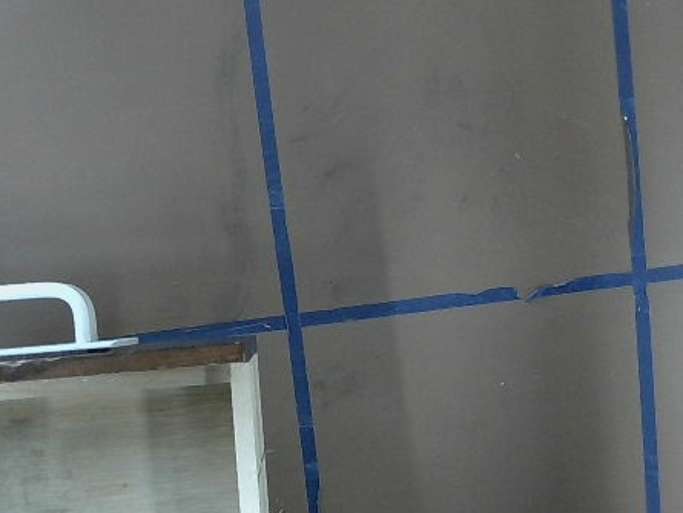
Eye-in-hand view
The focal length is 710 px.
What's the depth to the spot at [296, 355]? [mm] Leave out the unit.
485
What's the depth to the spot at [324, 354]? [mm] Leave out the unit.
486
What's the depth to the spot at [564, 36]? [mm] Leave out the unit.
480
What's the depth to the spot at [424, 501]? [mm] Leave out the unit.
496
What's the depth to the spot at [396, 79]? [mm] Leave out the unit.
476
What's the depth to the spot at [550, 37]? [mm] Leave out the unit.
479
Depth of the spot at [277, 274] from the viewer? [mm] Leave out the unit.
480
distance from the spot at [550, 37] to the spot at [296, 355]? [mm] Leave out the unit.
270
